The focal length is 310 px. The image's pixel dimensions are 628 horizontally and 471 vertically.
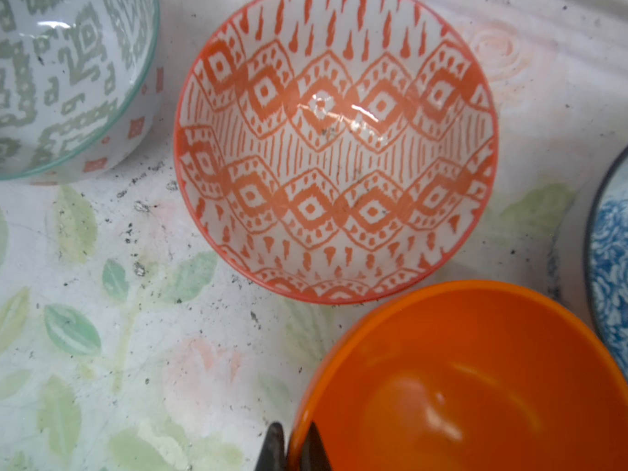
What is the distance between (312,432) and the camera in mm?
78

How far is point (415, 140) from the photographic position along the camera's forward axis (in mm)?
152

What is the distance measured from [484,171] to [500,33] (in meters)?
0.13

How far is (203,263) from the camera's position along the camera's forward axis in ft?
0.52

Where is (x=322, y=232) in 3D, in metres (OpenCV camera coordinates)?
(0.003, 0.000, 0.154)

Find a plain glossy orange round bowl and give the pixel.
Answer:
[475, 410]

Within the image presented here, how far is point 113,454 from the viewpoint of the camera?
0.14 metres

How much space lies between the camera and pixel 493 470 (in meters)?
0.11

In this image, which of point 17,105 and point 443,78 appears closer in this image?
point 443,78

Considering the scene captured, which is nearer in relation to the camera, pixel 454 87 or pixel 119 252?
pixel 454 87

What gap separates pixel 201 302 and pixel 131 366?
0.05 meters

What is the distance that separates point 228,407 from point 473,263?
14.3cm

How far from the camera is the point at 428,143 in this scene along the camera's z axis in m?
0.15

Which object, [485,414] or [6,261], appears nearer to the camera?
[485,414]

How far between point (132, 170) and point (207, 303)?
0.08m

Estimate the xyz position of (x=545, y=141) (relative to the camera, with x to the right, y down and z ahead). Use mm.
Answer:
(125, -47, 183)

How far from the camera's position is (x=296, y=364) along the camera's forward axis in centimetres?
15.1

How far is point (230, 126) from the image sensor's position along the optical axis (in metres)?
0.14
